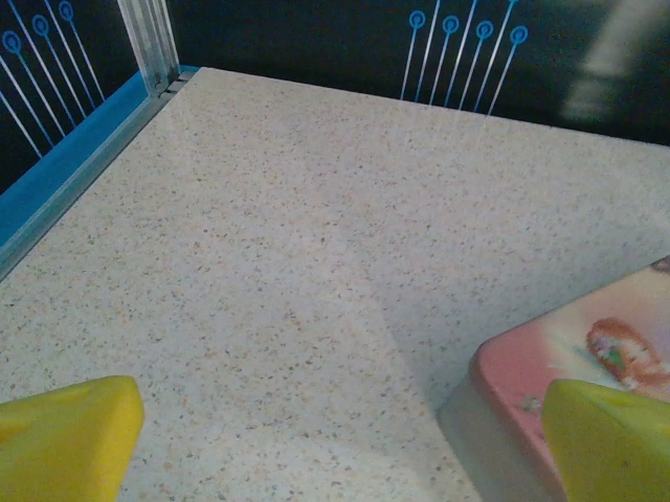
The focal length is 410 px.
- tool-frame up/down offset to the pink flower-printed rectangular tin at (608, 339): 58 mm down
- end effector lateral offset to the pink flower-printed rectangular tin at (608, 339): 134 mm to the right
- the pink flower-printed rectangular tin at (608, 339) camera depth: 201 mm
